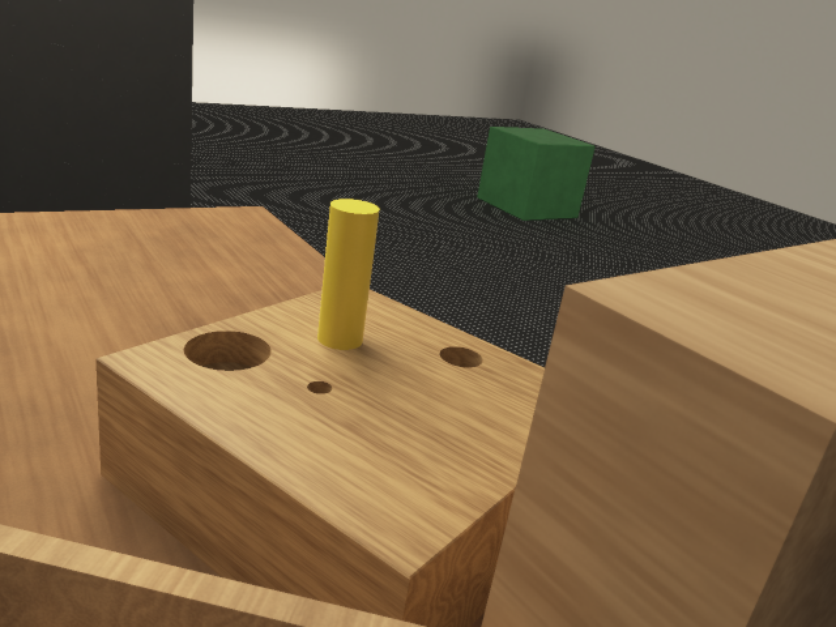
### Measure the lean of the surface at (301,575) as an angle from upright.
0 degrees.

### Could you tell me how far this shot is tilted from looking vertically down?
66 degrees.

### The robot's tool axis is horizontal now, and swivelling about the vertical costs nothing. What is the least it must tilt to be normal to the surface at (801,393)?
90 degrees.

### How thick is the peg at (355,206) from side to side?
0.02m.

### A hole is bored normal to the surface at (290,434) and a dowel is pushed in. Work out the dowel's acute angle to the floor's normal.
0 degrees.

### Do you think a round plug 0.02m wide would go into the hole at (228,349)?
Yes.

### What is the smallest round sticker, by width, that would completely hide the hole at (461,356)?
0.02m.

